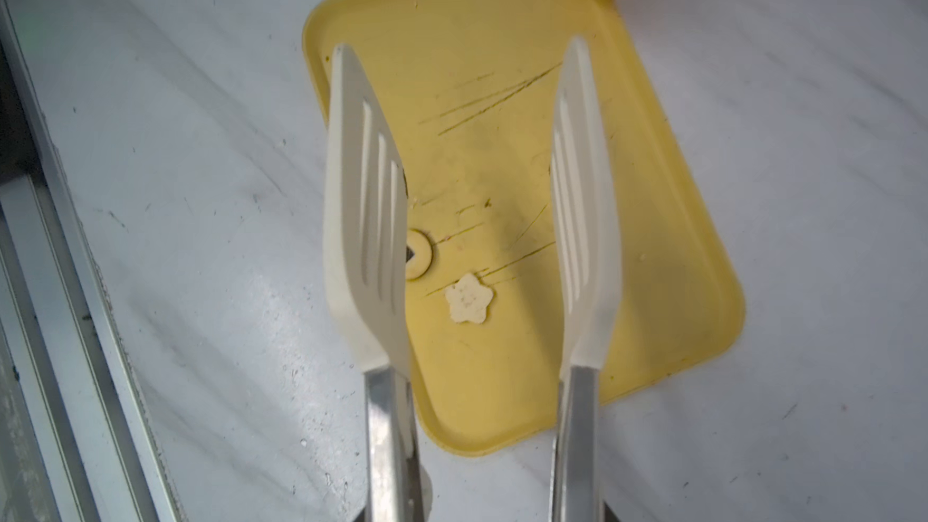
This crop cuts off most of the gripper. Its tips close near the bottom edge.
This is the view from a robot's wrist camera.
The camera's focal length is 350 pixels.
**Tell me the horizontal and vertical moves to align the end effector with the yellow tray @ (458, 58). In cm, please. Reply in plain English.**
Depth aside, aligning with the yellow tray needs a move of 2.2 cm to the left and 12.7 cm up.

**What's the left-right separation from the fingertips to the pale flower-shaped cookie in cm? Reply in plain English.**
The lateral offset of the pale flower-shaped cookie from the gripper fingertips is 1.2 cm to the left.

**Tell me the distance between the camera and the pale flower-shaped cookie. In cm, please. Reply in plain English.**
In this image, the depth of the pale flower-shaped cookie is roughly 22.6 cm.

